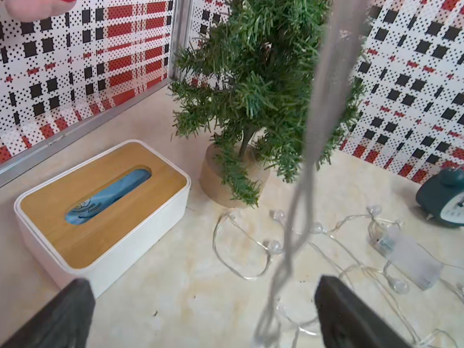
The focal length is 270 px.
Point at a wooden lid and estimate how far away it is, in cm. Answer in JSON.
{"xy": [83, 242], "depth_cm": 27.2}
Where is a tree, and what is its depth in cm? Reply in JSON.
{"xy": [256, 52], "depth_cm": 32.8}
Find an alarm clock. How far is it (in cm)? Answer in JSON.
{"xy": [453, 199], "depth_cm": 45.5}
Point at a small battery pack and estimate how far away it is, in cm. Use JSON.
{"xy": [397, 245], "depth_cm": 40.8}
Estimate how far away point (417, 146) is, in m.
0.62
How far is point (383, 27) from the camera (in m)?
0.55
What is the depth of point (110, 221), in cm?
29.7
